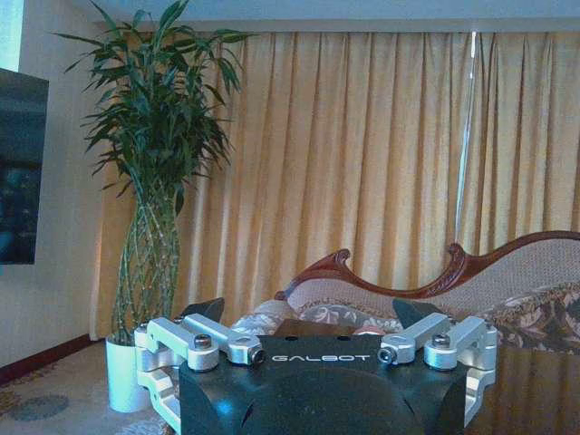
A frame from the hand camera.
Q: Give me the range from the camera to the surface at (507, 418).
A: 0.40 m.
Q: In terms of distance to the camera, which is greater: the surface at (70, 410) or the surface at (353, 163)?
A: The surface at (353, 163).
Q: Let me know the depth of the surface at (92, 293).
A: 2.60 m.
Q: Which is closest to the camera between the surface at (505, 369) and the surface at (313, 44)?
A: The surface at (505, 369).
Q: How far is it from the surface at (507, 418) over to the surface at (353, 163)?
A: 2.08 m.
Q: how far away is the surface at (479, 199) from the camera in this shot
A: 2.27 m.
